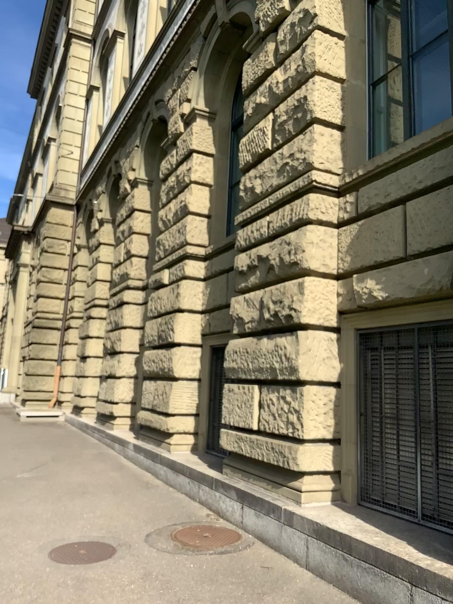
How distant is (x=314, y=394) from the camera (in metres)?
4.53

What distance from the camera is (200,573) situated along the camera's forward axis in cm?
373

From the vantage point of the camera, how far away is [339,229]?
489 centimetres

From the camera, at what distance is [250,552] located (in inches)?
163

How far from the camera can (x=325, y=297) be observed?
4.75m

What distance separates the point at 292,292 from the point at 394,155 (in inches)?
59.6

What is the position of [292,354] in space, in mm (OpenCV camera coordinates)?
(627, 547, 4746)

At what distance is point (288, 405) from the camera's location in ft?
15.5

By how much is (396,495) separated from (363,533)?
0.71 metres

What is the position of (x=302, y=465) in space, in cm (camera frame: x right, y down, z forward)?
(68, 150, 448)

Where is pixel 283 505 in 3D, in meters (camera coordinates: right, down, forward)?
(0.49, 1.78, 4.30)

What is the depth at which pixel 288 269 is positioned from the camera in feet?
16.2

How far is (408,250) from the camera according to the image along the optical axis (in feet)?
13.3

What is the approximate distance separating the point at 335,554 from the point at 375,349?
174 centimetres

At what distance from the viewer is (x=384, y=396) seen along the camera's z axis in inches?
173

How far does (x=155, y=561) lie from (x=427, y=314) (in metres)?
2.84
